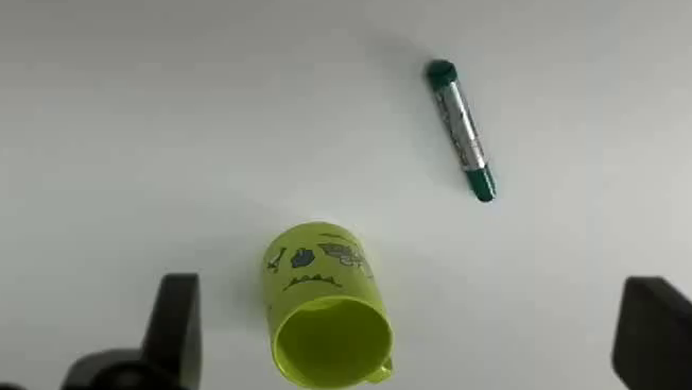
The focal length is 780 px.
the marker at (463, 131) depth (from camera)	582 millimeters
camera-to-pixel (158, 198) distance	573 millimeters
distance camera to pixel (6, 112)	518 millimeters
